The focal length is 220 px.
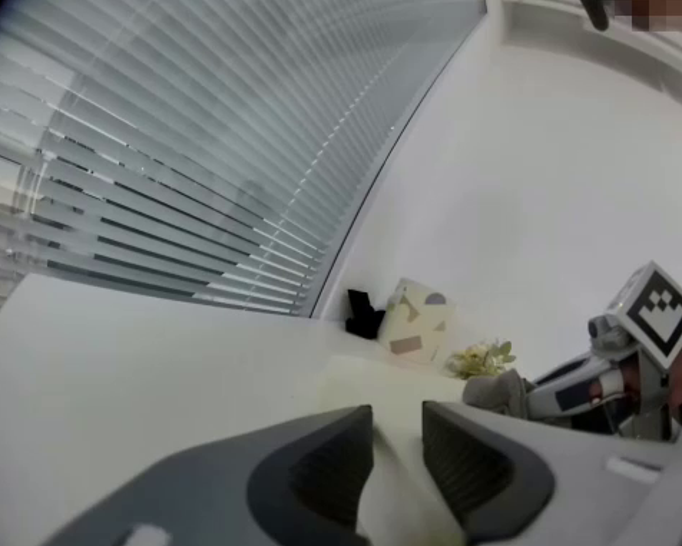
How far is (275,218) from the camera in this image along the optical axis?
0.422 m

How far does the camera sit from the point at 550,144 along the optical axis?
0.533 m

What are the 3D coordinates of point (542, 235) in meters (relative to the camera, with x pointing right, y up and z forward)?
(0.617, 0.141, 0.500)

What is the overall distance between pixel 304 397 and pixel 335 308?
0.382m

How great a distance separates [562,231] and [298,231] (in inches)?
30.33

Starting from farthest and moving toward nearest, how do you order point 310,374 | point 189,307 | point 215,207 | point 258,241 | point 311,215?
point 311,215 → point 258,241 → point 215,207 → point 189,307 → point 310,374

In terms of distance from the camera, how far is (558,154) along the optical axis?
0.511m

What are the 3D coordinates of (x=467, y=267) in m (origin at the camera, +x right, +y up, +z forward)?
(0.403, 0.027, 0.619)

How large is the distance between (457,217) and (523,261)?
0.887 ft

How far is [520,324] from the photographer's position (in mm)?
479

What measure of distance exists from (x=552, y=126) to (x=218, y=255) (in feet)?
3.892

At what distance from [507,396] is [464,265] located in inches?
22.42

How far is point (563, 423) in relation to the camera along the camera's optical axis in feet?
0.300

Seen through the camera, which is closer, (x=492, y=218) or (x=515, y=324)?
(x=515, y=324)

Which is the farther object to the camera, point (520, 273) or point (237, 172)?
point (520, 273)

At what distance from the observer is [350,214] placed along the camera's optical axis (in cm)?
54.5

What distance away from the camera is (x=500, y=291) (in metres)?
0.540

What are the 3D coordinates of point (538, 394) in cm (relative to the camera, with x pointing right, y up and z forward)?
(16.6, -10.3, 11.8)

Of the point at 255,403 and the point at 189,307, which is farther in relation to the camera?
the point at 189,307

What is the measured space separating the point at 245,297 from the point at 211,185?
0.208m

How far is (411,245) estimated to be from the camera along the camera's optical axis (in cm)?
74.5

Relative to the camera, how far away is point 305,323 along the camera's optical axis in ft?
1.514

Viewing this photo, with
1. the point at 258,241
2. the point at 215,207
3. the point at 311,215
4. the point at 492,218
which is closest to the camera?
the point at 215,207
